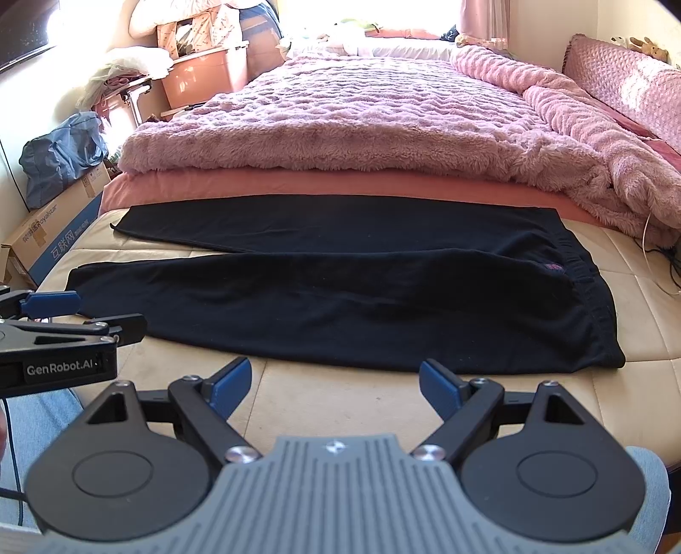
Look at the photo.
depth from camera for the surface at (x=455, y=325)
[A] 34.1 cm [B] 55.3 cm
A
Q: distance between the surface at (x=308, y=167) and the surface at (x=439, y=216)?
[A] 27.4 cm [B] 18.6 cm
A
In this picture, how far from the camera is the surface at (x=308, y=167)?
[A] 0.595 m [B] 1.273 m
A
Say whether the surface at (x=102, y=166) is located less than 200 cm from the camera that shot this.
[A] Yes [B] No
A
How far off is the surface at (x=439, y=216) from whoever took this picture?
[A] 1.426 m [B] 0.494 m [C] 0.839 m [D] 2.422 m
B
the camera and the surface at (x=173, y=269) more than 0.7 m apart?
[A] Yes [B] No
B
